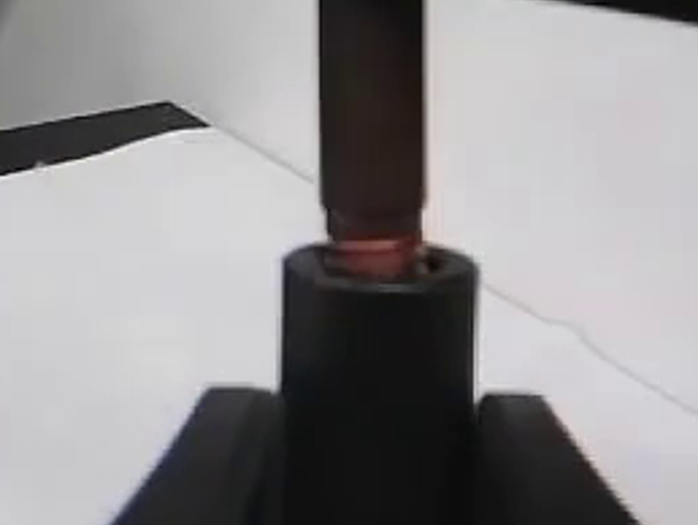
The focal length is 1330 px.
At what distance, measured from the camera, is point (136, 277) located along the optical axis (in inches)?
27.00

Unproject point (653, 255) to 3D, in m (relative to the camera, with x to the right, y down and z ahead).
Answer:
(0.172, -0.004, 0.756)

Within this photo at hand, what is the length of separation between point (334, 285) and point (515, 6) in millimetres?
678

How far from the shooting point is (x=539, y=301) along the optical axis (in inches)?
31.56

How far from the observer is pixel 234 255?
0.740 m

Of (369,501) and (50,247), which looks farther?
(50,247)

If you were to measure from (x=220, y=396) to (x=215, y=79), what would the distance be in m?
0.792

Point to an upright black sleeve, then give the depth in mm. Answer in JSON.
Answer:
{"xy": [374, 461], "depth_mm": 111}

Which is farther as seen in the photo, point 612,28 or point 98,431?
point 612,28

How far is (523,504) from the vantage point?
3.78 inches

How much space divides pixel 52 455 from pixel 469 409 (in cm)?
44.9

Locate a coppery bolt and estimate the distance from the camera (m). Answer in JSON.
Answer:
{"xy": [369, 106], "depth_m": 0.111}

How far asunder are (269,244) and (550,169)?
17.0cm

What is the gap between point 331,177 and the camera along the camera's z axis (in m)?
0.115

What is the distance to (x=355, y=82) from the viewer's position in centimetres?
11.0

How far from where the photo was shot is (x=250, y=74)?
876 mm

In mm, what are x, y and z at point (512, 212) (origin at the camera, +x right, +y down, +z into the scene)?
(98, -30, 799)

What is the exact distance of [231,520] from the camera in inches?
3.68
